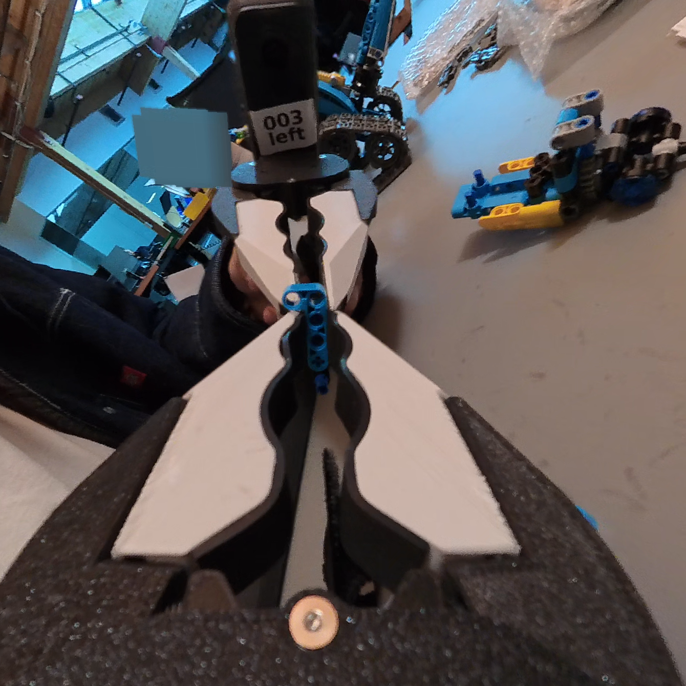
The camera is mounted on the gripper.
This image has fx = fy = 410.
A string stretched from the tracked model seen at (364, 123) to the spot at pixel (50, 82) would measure 237.3 inches.
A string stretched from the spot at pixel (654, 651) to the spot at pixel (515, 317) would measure 6.4 inches.
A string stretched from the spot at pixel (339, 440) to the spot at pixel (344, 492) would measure 7.0 inches.
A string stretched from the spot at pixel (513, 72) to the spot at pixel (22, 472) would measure 19.4 inches.
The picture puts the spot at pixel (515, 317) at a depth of 8.0 inches.
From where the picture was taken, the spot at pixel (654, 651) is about 2.1 inches away.
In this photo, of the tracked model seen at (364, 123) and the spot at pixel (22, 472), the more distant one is the tracked model seen at (364, 123).
